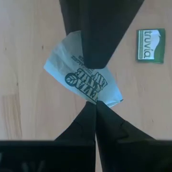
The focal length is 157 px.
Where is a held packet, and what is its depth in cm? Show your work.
Pixel: (88, 83)
Endpoints: (58, 45), (100, 100)
Apparent span = √((100 − 58)² + (100 − 45)²) = 69 px
Actual span ≈ 4.6 cm
Distance = focal length × actual span / apparent span = 157 × 4.6 / 69 = 10.5 cm
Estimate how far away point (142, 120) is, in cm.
22.2
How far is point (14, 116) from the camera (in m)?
0.258
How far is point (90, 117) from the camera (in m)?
0.080
